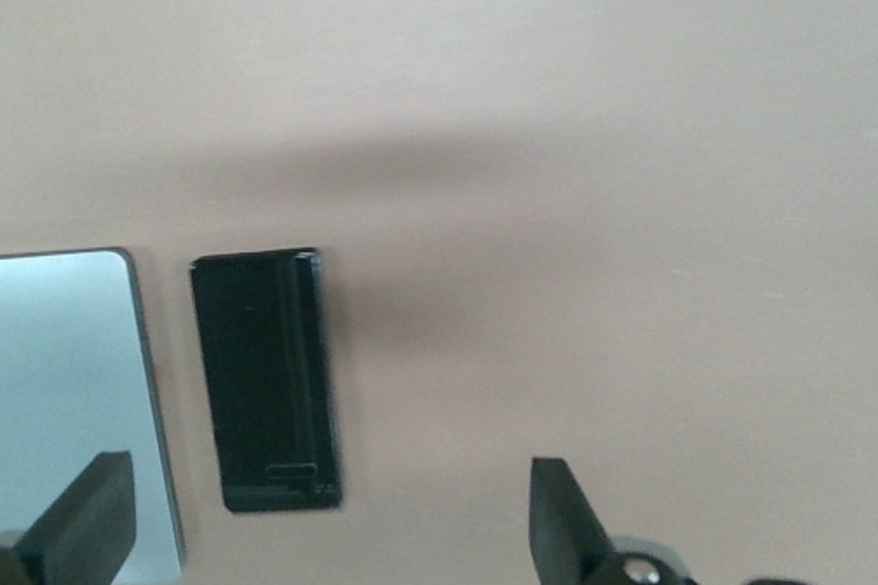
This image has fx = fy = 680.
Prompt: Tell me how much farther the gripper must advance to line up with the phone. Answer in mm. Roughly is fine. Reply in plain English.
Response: 214 millimetres in the pointing direction.

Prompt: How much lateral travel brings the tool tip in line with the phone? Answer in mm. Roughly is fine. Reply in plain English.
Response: Approximately 53 millimetres left.

